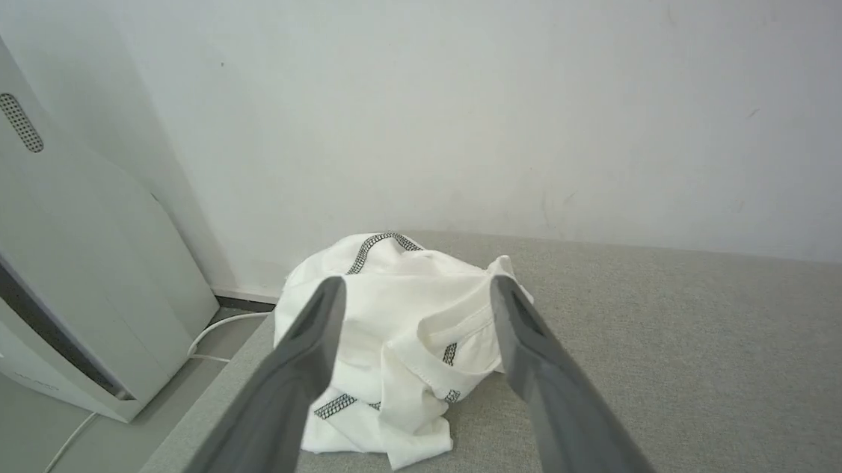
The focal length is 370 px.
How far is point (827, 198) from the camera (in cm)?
46.3
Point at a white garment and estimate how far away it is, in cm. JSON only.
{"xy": [419, 350], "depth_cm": 21.2}
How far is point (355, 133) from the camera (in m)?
0.608
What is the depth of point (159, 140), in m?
0.739
